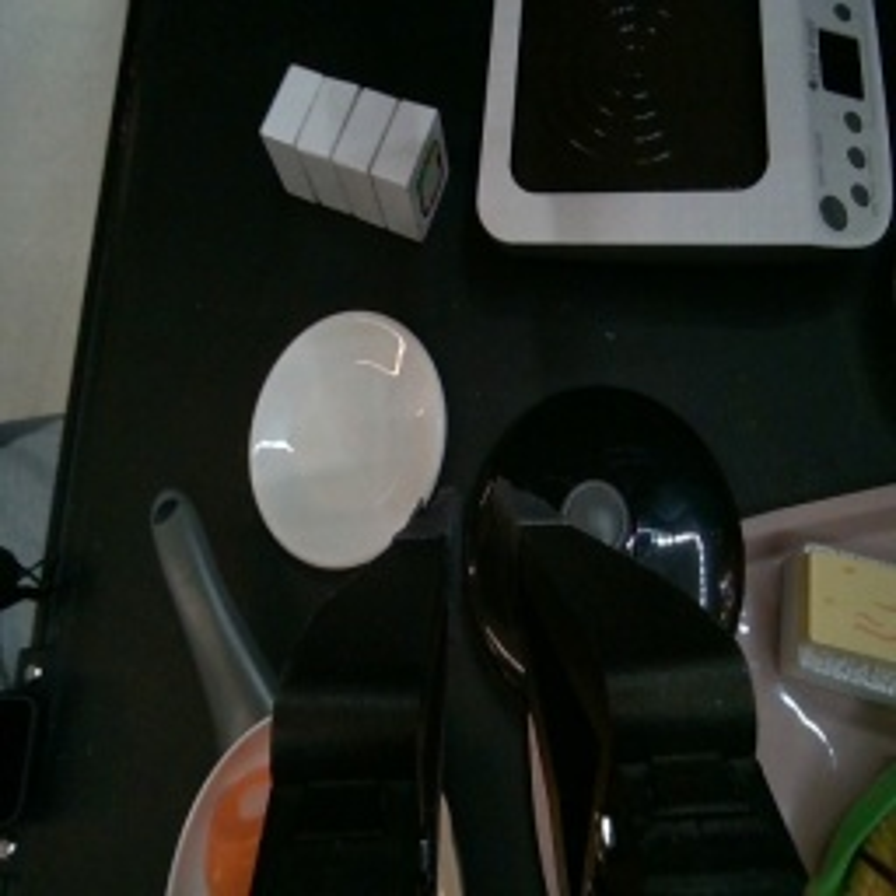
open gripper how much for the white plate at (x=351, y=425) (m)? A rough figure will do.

0.10 m

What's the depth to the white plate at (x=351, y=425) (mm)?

276 mm

